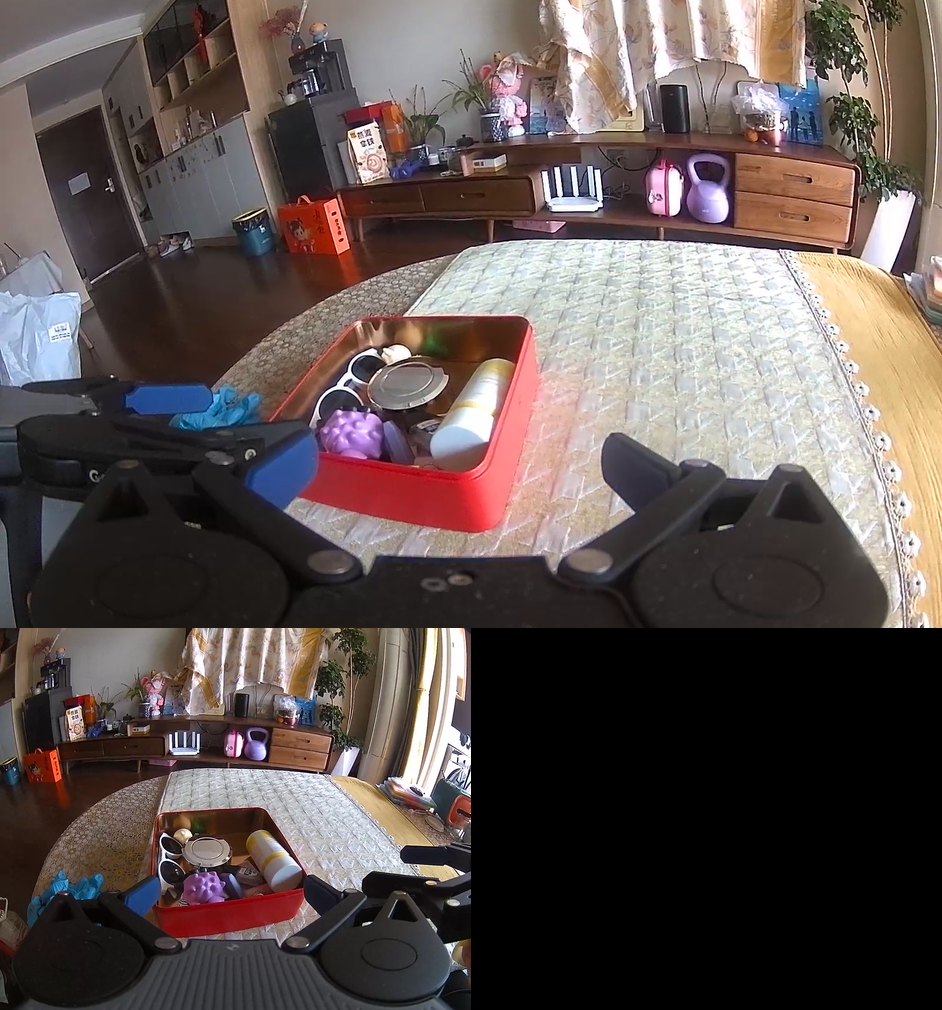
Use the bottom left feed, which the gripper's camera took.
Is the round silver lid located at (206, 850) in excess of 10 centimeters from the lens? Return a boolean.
true
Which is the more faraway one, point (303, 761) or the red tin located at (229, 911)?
Point (303, 761) is farther.
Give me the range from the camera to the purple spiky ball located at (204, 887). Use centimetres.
It's roughly 24 centimeters from the lens.
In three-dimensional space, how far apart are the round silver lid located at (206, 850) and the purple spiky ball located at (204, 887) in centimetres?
It comes to 9 centimeters.
